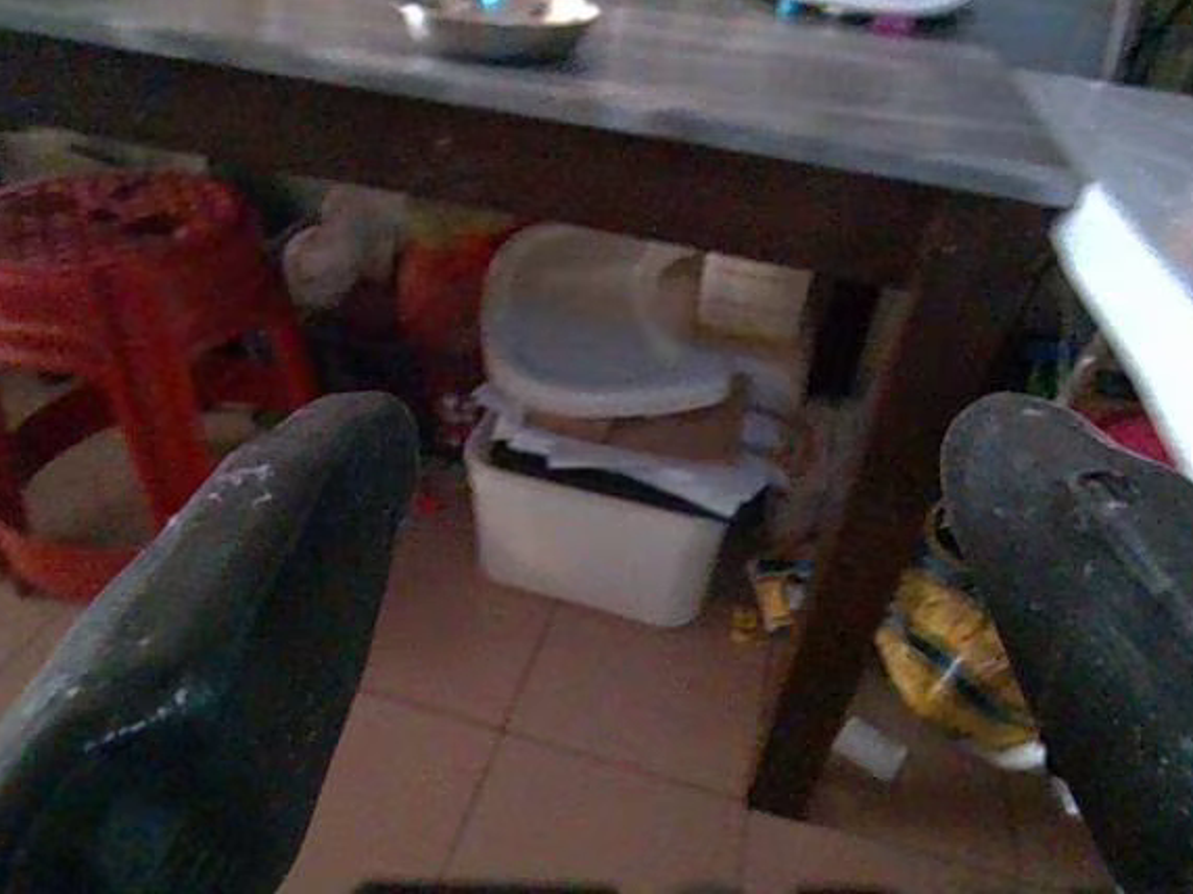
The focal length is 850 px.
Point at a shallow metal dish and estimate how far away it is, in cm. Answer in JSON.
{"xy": [542, 21], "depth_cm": 50.1}
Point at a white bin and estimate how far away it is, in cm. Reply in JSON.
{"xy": [625, 558], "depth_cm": 93.8}
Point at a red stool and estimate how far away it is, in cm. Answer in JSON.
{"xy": [113, 278], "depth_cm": 73.5}
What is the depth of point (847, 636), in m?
0.68
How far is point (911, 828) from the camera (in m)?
0.84
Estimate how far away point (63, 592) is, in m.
0.87
